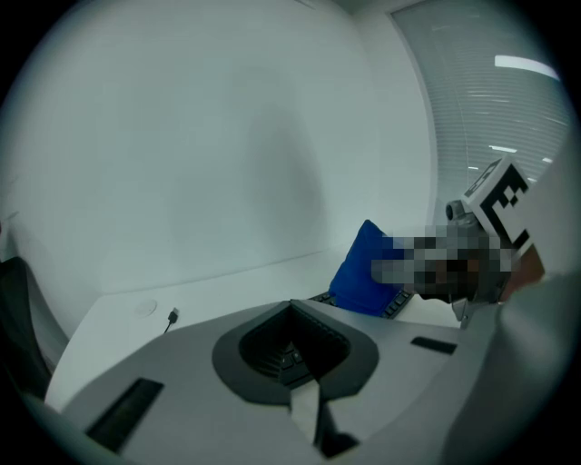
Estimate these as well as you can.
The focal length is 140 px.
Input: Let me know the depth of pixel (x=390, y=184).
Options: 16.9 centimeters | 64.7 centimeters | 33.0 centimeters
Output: 64.7 centimeters
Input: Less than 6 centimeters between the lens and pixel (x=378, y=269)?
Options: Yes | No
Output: No
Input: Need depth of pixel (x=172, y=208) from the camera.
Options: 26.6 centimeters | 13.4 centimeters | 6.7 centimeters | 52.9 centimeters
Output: 26.6 centimeters
